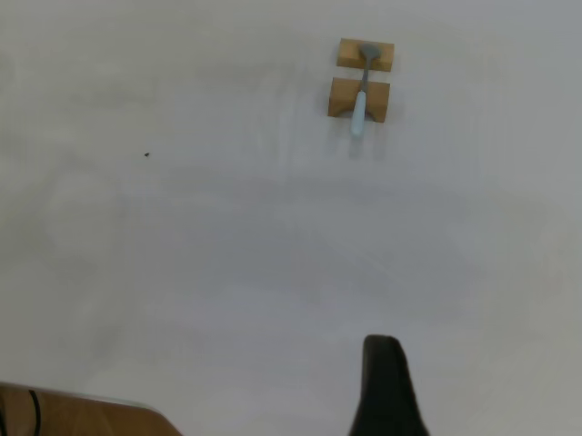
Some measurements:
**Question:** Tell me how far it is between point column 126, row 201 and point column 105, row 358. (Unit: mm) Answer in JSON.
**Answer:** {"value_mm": 154}

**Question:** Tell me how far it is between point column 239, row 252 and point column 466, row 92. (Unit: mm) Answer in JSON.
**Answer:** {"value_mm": 312}

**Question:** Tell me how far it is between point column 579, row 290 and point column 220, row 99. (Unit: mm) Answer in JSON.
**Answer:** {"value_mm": 400}

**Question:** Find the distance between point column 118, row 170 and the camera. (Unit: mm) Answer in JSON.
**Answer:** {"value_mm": 557}

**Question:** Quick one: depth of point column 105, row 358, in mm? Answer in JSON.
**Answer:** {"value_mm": 464}

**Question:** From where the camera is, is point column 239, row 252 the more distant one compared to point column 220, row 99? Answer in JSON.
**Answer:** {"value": false}

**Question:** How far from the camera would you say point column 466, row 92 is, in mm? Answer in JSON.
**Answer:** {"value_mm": 610}

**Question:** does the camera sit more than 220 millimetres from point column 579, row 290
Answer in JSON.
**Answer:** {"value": true}

